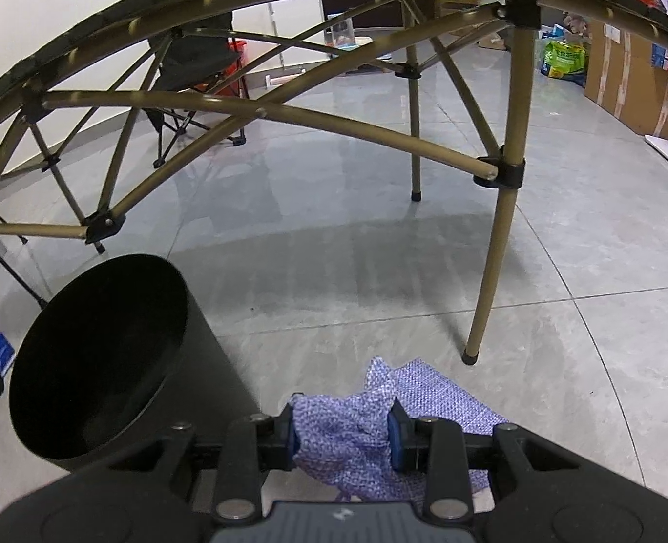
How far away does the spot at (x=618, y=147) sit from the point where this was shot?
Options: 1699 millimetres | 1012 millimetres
1012 millimetres

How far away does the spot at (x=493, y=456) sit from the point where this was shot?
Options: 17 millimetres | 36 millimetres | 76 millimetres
76 millimetres

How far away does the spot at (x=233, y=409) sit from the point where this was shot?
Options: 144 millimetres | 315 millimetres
315 millimetres

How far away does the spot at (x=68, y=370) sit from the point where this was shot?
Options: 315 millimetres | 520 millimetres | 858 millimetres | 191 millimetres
315 millimetres

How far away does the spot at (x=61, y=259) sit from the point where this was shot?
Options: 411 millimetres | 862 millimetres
862 millimetres

